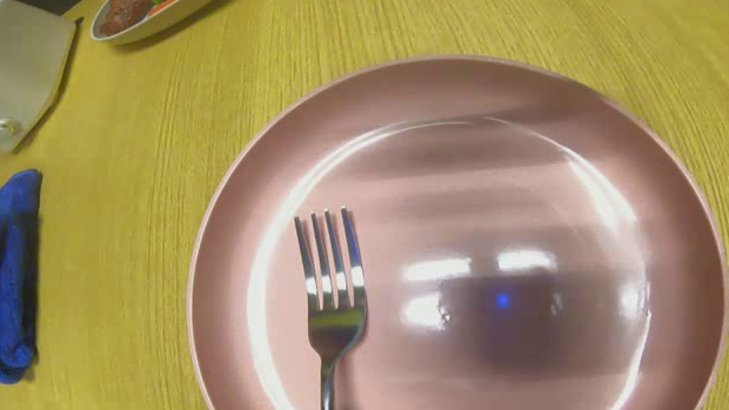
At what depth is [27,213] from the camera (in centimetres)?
23.5

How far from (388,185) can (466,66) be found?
6.3 cm

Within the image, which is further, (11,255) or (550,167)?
(11,255)

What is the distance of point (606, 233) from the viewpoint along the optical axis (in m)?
0.126

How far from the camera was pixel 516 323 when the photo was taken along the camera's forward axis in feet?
0.419

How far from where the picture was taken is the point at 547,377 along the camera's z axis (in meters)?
0.117

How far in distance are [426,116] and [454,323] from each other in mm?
94

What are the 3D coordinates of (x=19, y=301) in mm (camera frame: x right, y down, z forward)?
(-264, 63, 199)

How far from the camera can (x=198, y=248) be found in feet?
0.458

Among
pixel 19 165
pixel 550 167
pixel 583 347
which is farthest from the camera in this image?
pixel 19 165

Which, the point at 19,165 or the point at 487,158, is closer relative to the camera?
the point at 487,158

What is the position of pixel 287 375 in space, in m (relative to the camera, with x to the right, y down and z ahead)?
(-0.031, 0.079, 0.140)

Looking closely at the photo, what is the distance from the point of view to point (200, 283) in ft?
0.454

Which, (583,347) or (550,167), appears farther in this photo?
(550,167)

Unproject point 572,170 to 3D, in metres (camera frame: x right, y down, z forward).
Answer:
(0.080, -0.020, 0.136)

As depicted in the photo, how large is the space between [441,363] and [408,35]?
18.4cm

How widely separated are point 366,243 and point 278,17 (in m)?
0.189

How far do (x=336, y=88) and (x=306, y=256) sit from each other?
7.9 centimetres

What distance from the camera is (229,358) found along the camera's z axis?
136 millimetres

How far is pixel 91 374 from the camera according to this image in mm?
180

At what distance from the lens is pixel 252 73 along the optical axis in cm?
21.1

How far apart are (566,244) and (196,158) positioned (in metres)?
0.187

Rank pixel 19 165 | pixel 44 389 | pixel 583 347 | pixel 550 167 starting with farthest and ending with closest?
pixel 19 165, pixel 44 389, pixel 550 167, pixel 583 347
